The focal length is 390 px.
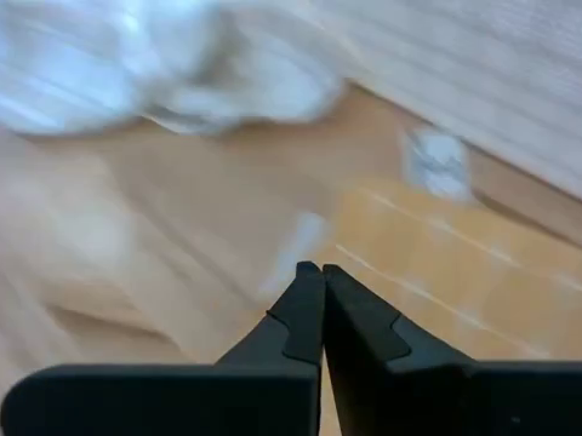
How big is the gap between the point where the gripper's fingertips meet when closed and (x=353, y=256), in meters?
0.110

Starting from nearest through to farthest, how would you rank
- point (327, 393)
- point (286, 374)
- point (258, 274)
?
point (286, 374)
point (327, 393)
point (258, 274)

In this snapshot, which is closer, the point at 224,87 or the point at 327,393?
the point at 327,393

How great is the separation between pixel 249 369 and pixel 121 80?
0.307 metres

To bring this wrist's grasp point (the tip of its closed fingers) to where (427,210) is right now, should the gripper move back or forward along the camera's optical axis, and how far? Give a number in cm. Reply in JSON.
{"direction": "forward", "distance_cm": 10.1}

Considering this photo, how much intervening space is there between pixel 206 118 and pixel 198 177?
49 mm

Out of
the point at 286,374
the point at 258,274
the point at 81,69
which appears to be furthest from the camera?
the point at 81,69

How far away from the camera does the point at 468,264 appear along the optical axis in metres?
0.202

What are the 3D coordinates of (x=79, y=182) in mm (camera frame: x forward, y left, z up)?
(309, 165, 28)

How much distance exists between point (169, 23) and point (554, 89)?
8.60 inches

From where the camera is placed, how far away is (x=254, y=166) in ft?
0.911

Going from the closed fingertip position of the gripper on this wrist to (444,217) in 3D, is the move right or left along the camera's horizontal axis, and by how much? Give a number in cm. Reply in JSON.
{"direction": "right", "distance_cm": 6.9}

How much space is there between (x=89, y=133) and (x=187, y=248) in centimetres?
14.5

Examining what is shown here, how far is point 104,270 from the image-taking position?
27.4 cm

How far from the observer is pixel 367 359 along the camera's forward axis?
0.065m

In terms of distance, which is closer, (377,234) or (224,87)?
(377,234)

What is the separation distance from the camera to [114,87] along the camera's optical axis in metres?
0.298

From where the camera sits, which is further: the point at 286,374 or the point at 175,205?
the point at 175,205

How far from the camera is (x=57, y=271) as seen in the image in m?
0.283

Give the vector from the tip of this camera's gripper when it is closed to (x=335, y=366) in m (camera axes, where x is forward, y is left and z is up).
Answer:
(-0.022, 0.002, -0.015)

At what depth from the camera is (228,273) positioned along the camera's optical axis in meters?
0.253

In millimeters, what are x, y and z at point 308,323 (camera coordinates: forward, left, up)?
(71, -3, -19)

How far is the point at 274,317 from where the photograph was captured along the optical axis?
0.074 meters

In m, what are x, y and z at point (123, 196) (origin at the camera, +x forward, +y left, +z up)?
(0.294, 0.125, 0.016)

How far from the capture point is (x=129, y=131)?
0.317 meters

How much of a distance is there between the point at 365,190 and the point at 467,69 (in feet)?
0.260

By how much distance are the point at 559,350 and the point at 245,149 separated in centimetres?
22.1
